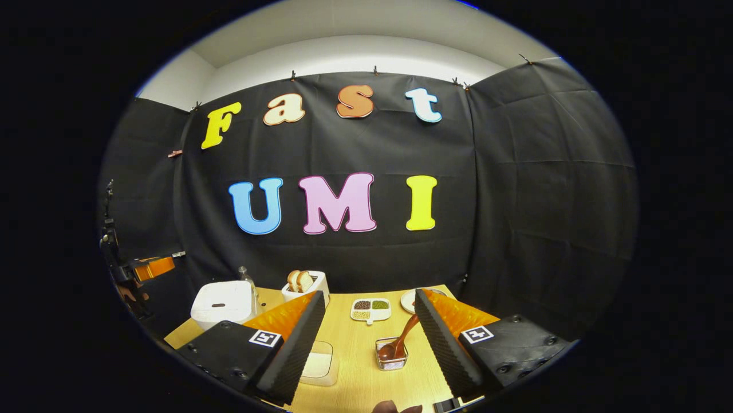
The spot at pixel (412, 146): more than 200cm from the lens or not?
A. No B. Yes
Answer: A
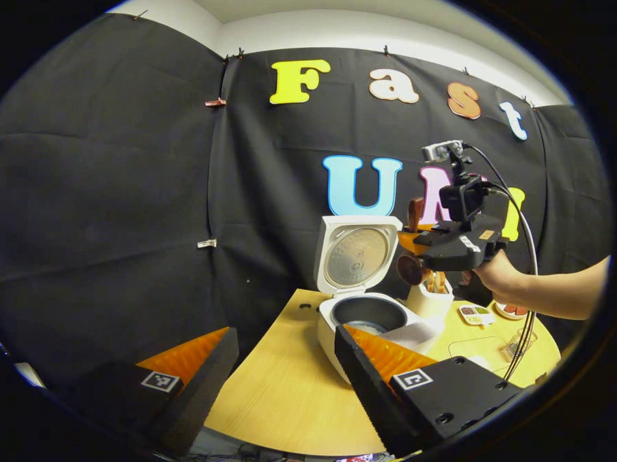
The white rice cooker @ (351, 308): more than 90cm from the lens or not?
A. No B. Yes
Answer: A
